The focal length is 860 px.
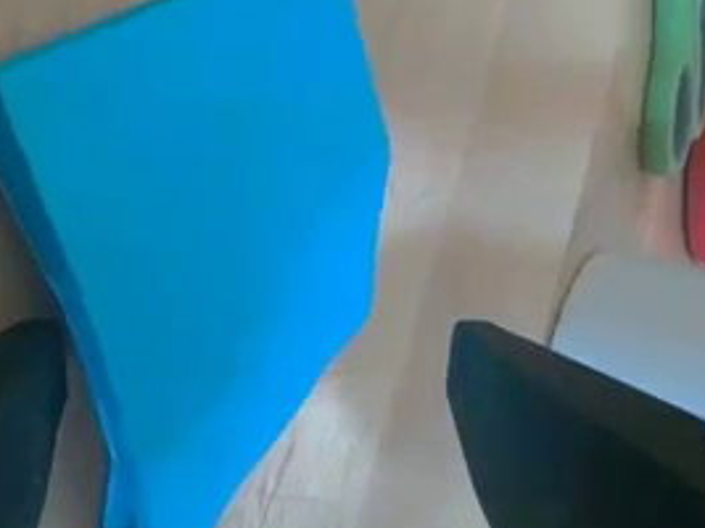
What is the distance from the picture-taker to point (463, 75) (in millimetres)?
183

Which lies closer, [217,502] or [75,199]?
[75,199]

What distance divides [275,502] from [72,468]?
0.055 m

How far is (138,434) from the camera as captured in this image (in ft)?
0.317

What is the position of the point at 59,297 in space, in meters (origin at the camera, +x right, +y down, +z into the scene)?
(-0.030, 0.004, 0.086)

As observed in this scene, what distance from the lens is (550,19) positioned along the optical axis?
22.3 centimetres

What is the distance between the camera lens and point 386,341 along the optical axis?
175 mm

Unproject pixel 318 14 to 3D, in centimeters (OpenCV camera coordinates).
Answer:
(-0.5, -3.5, 11.9)

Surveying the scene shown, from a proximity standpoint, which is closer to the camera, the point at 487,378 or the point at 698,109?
the point at 487,378

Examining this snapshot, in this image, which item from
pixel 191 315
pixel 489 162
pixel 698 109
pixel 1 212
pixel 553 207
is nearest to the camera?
pixel 1 212

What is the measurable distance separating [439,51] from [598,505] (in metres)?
0.108

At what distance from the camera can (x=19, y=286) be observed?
8.7 centimetres

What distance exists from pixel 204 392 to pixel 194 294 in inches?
0.53

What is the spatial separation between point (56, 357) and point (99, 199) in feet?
0.064

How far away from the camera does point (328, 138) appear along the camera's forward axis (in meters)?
0.125

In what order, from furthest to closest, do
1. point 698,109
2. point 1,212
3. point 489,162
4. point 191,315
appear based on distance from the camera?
point 698,109, point 489,162, point 191,315, point 1,212

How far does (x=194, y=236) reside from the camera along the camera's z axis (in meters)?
0.100

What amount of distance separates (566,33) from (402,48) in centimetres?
9.7

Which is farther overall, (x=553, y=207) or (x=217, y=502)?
(x=553, y=207)

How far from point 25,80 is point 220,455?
0.194ft

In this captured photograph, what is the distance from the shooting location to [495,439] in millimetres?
101

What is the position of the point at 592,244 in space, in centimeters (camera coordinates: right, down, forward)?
(7.6, -0.7, 29.8)

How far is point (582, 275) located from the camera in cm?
29.3
